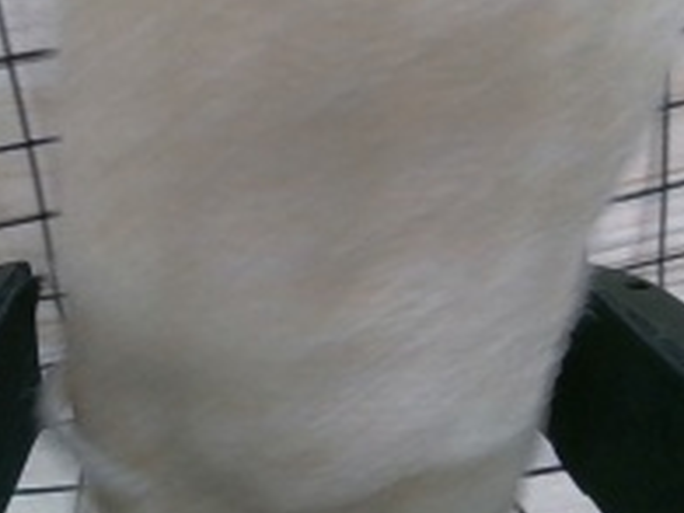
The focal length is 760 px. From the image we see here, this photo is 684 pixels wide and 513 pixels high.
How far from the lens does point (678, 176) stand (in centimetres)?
14.0

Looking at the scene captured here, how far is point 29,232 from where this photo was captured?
4.77 inches

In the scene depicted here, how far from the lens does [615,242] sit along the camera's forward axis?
0.143m

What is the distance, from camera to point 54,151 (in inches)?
4.63

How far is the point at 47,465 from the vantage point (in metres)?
0.137
